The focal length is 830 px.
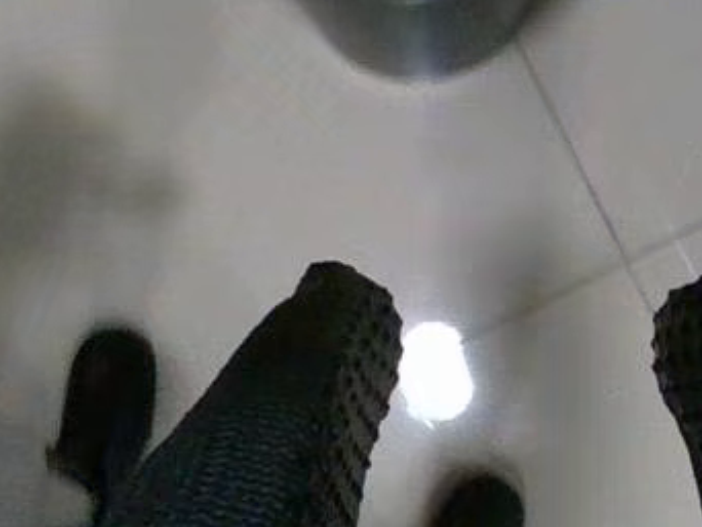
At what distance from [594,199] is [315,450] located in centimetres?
61.3

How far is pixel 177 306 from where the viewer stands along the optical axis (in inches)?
27.19

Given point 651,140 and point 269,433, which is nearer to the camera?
point 269,433

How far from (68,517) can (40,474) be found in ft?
0.198

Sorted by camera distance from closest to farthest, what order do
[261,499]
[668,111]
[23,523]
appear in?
[261,499]
[23,523]
[668,111]

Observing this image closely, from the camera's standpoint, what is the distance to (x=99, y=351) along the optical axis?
2.168 feet

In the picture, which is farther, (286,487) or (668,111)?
(668,111)

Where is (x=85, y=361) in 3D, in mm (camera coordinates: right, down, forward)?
(-196, 73, 658)

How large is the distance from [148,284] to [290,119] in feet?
0.568

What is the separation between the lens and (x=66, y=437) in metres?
0.632

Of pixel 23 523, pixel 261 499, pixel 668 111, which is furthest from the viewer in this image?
pixel 668 111

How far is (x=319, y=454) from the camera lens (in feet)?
0.216

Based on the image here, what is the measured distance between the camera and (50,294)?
27.73 inches

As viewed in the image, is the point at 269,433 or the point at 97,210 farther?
the point at 97,210

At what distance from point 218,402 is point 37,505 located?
1.565 feet

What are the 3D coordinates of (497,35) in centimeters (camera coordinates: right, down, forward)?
(10.9, -17.0, 60.5)

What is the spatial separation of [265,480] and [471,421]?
1.994 ft

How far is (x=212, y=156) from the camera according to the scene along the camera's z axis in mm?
687

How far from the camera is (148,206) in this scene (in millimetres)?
694

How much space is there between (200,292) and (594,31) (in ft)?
1.247

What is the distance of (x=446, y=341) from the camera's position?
2.153 feet

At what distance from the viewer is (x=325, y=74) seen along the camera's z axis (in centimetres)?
67.8

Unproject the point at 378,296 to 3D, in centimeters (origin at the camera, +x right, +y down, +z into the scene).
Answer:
(0.3, 0.4, 9.4)
